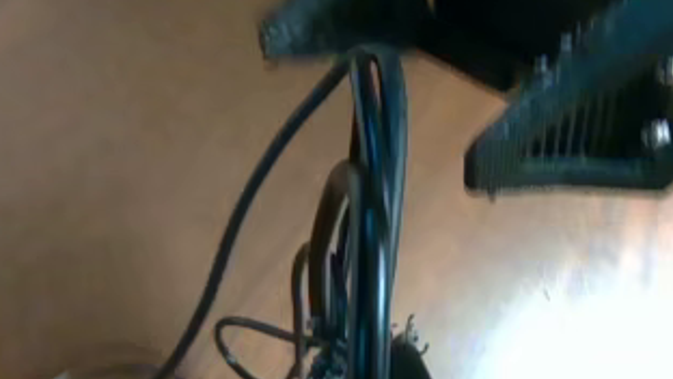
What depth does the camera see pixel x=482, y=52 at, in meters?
approx. 0.258 m
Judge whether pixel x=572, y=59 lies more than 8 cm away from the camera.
yep
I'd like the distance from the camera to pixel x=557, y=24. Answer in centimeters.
approx. 23.0 cm
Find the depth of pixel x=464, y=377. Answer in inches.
approx. 18.8 in
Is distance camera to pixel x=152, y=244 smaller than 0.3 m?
nope
